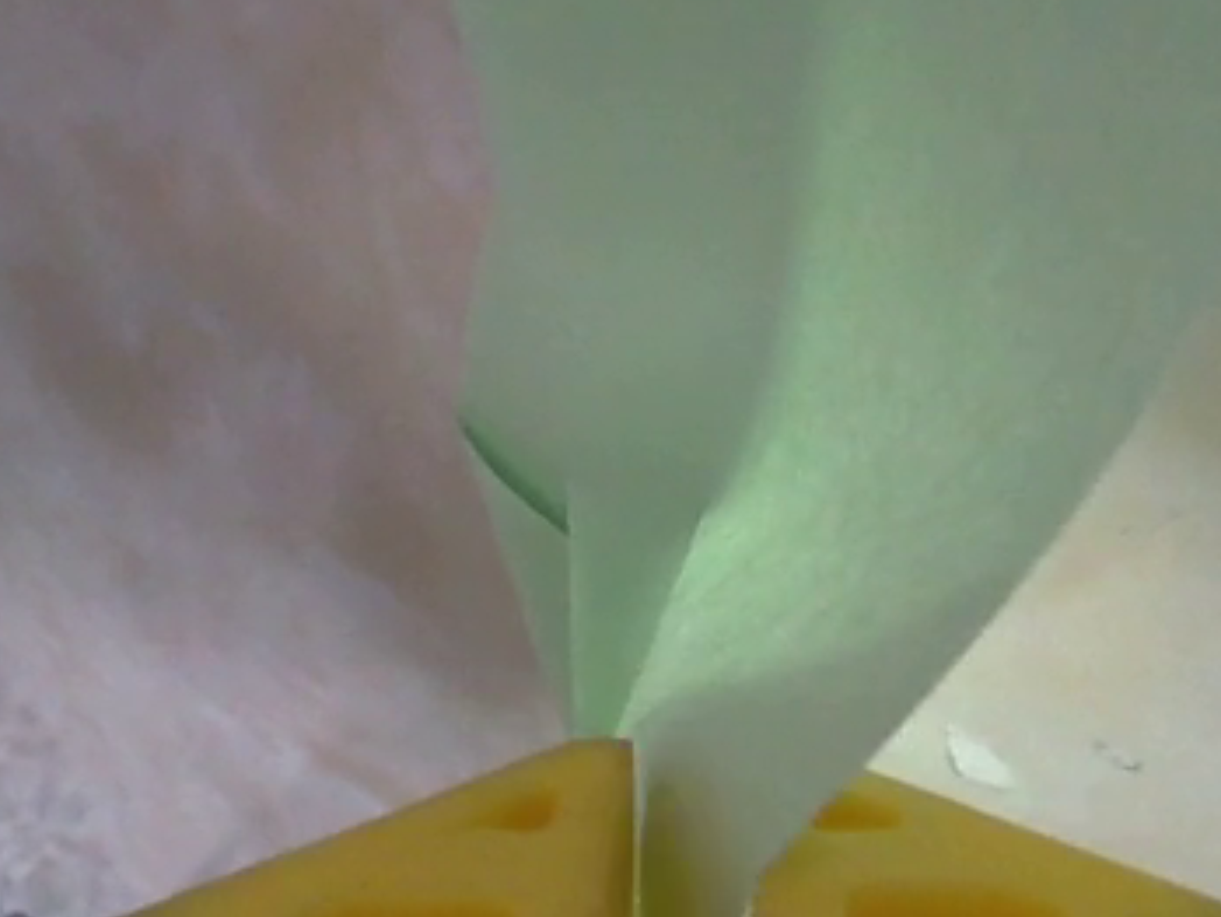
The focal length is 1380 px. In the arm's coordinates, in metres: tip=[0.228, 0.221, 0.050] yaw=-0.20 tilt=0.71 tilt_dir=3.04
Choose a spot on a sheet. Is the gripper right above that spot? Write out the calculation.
Sheet: at (886, 134)
Going straight down, the gripper lands at: (989, 512)
Gap right in the picture ≈ -0.011 m
Gap up in the picture ≈ 0.034 m
Picture right, in the arm's axes = (cos(yaw), sin(yaw)) = (cos(-0.20), sin(-0.20)) = (0.980, -0.199)
Picture up, in the arm's axes = (-sin(yaw), cos(yaw)) = (0.199, 0.980)
Move = gap right * picture right + gap up * picture up = -0.011 * (0.980, -0.199) + 0.034 * (0.199, 0.980) = (-0.004, 0.036) m
Goal = tip + move = (0.228, 0.221) + (-0.004, 0.036) = (0.224, 0.257) m
Length of the move = sqrt((-0.004)^2 + 0.036^2) = 0.036 m
Lined up (within 0.02 m)? 0.036 >= 0.02, so no
